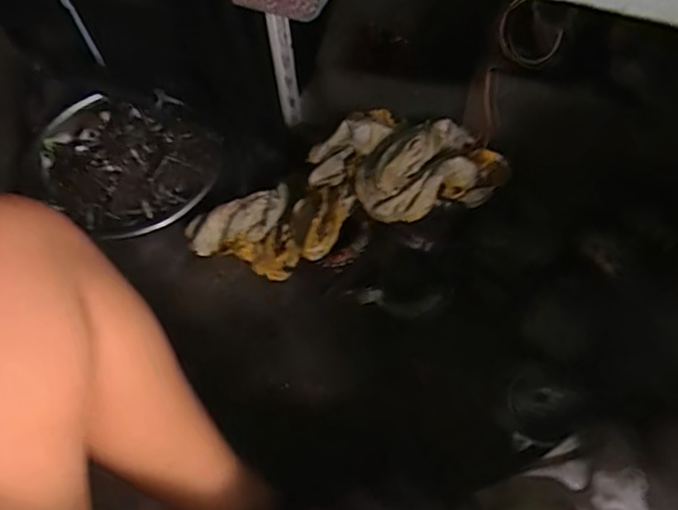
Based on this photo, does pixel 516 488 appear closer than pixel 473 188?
Yes

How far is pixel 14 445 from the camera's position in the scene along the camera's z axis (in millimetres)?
361

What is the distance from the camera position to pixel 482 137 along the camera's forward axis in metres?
0.681

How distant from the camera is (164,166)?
80.6 cm

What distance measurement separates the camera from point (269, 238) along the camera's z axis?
0.826 m

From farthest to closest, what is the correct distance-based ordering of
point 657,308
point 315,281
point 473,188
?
point 315,281, point 473,188, point 657,308

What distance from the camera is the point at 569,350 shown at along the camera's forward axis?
688mm

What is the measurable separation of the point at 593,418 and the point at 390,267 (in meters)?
0.312

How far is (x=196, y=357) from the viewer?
0.773 m

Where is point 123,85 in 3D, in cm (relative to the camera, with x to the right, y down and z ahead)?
(-35.5, -27.9, 94.7)

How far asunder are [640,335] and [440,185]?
28.6 cm

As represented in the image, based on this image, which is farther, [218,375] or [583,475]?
[218,375]

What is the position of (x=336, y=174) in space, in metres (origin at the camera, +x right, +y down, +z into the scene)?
(-0.004, -0.109, 0.776)

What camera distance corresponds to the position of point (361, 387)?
756 millimetres

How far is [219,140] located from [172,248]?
7.14 inches

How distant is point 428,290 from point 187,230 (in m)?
0.352

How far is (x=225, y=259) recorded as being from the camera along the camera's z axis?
85.6 cm

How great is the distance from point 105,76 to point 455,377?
0.712 m

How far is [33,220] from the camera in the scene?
389 mm

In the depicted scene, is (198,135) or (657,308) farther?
(198,135)

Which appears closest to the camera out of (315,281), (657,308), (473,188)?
(657,308)

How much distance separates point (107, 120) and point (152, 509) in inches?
21.65

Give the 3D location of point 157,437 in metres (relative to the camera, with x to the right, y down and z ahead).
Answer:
(-0.142, 0.143, 0.450)
